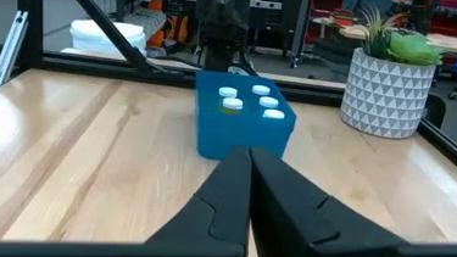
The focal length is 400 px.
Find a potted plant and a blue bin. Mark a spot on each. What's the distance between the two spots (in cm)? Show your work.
Potted plant: at (396, 60), depth: about 62.3 cm
Blue bin: at (226, 129), depth: about 48.4 cm
Offset across the image: about 29.3 cm
Depth offset = 62.3 - 48.4 = 13.9 cm
Distance = sqrt(offset across the image^2 + depth offset^2) = sqrt(29.3^2 + 13.9^2) = 32.4 cm
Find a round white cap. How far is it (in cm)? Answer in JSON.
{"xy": [272, 113], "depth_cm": 50.5}
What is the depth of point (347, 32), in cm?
252.4
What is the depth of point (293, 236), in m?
0.065
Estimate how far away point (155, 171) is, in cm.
45.7
